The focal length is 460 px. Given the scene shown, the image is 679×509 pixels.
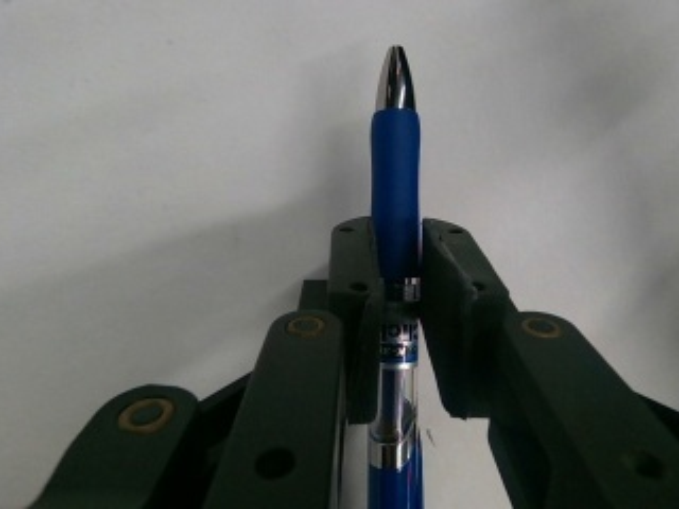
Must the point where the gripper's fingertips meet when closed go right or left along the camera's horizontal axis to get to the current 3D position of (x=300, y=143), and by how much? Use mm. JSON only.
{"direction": "left", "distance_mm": 26}

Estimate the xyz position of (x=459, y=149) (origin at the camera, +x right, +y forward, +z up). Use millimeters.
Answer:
(39, 149, 35)

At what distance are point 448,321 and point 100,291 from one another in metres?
0.071

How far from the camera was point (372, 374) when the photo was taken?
8.1 cm

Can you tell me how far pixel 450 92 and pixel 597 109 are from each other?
85 millimetres

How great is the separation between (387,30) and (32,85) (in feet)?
0.305

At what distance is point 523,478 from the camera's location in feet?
0.220

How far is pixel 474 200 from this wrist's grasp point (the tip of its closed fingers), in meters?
0.054

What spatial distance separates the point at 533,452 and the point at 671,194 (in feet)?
0.701

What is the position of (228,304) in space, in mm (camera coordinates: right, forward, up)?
(-26, 110, -12)

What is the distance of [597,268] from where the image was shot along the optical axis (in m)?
0.184

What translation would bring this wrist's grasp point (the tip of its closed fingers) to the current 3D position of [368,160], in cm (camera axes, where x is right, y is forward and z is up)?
(-0.8, 2.1, 2.9)

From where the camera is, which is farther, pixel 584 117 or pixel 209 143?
pixel 584 117

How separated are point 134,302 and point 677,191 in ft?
0.819

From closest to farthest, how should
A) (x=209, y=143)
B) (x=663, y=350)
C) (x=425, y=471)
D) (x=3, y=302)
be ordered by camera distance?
1. (x=3, y=302)
2. (x=209, y=143)
3. (x=425, y=471)
4. (x=663, y=350)

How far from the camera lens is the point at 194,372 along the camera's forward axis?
10.6 centimetres

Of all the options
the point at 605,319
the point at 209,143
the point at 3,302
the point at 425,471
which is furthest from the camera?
the point at 605,319

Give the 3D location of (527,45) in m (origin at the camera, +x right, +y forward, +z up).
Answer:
(0.071, 0.169, 0.079)

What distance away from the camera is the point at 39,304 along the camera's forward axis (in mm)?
93

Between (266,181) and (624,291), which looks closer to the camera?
(266,181)

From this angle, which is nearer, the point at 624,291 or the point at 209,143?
the point at 209,143

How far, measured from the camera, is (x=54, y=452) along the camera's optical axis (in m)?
0.092

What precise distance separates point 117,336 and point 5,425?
0.079 ft

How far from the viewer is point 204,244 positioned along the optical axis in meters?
0.108

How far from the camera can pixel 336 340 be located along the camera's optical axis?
0.229ft

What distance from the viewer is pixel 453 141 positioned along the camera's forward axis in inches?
5.84

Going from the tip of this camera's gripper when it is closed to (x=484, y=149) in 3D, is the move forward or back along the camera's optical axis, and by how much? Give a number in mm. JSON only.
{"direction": "forward", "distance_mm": 44}
